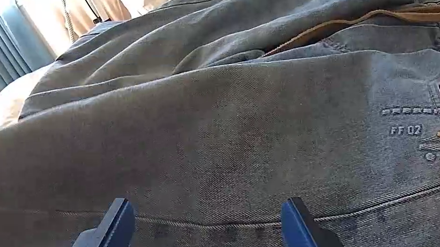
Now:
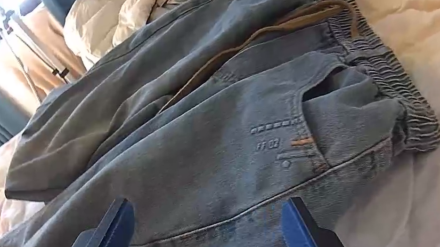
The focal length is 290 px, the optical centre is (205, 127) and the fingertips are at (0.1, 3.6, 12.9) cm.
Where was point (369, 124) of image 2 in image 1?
out of view
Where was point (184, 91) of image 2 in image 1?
[284, 50]
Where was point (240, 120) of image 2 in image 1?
[367, 96]
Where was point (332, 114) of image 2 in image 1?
out of view
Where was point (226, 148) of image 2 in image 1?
[348, 125]
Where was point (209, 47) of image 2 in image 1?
[319, 12]
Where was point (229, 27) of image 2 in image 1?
out of view
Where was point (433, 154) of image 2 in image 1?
out of view
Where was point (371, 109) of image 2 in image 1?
out of view
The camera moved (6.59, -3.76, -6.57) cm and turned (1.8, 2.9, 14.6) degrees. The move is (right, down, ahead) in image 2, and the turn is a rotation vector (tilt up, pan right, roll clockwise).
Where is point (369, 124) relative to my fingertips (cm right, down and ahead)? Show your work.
Same point in image 1: out of view, so can't triangulate
Depth by eye ≈ 18.3 cm
Right of the camera ≈ 11.7 cm
Down from the camera ≈ -0.2 cm
Offset = (right, down, depth) - fingertips = (11.7, -0.2, 18.3) - (0.1, 3.6, 12.9) = (11.6, -3.8, 5.4) cm
Between the fingers? no
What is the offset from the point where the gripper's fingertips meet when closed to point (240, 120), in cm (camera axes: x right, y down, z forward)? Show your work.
Same point in image 1: (367, 96)
Lens distortion: too large to triangulate
Depth by eye ≈ 25.4 cm
Right of the camera = (x - centre x) * depth / focal length = (240 - 205) * 25.4 / 290 = 3.1 cm
Down from the camera = (y - centre y) * depth / focal length = (120 - 127) * 25.4 / 290 = -0.6 cm
Offset = (right, down, depth) - fingertips = (3.1, -0.6, 25.4) - (0.1, 3.6, 12.9) = (3.0, -4.2, 12.5) cm
Between the fingers? no
